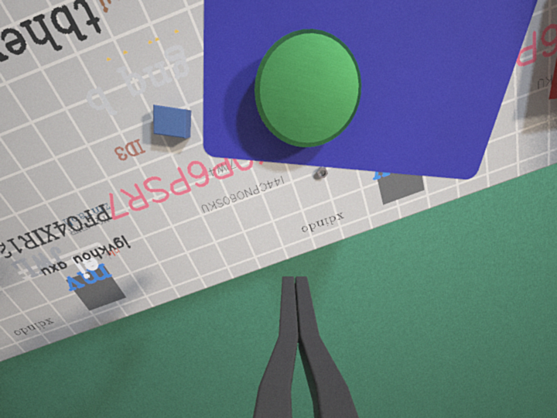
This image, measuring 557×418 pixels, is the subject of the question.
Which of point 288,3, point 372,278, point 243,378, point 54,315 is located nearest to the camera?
point 288,3

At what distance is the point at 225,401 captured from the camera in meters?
1.626

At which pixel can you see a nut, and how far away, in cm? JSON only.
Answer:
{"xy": [325, 173], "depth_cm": 25.3}

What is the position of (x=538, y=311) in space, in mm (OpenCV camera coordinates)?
(1599, 630, 1574)

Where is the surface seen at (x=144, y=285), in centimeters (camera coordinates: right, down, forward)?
(-14.8, 8.4, 28.2)

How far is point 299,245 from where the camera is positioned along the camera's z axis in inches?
11.05

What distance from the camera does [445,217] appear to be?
1.315 metres

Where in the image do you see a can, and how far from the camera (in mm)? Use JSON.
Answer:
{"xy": [308, 87], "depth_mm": 197}

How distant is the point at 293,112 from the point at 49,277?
0.993 feet

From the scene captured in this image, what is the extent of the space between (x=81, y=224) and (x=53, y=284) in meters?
0.082

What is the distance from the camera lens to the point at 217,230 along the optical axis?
268 millimetres

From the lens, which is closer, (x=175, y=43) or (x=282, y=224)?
(x=175, y=43)

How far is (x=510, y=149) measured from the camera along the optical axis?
0.861 feet

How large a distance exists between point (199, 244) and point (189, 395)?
1.786 metres

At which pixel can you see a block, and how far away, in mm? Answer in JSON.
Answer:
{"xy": [172, 121], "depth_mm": 213}

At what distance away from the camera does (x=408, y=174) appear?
0.263 m

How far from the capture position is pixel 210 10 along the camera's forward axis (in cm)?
20.6

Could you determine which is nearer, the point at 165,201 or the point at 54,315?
the point at 165,201

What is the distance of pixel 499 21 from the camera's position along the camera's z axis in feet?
0.733

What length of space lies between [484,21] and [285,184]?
223 millimetres
